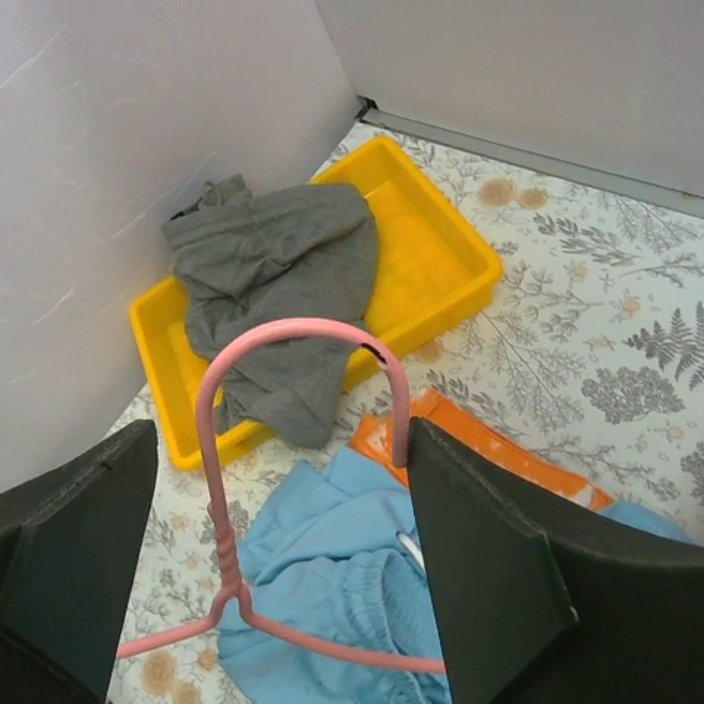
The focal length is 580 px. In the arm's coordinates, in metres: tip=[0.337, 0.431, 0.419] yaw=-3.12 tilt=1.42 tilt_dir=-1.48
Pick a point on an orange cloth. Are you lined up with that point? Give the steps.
Orange cloth: at (371, 436)
Spot straight below the gripper: (493, 608)
Gap right in the image ≈ -0.078 m
Gap up in the image ≈ 0.147 m
Image right, in the arm's axes = (cos(yaw), sin(yaw)) = (cos(-3.12), sin(-3.12)) = (-1.000, -0.022)
Image up, in the arm's axes = (-sin(yaw), cos(yaw)) = (0.022, -1.000)
Move = gap right × image right + gap up × image up = -0.078 × (-1.000, -0.022) + 0.147 × (0.022, -1.000) = (0.081, -0.145) m
Target = tip + move = (0.337, 0.431) + (0.081, -0.145) = (0.418, 0.286) m
Distance to move = √(0.081² + (-0.145)²) = 0.166 m
Lined up (within 0.02 m)? 0.166 ≥ 0.02, so no
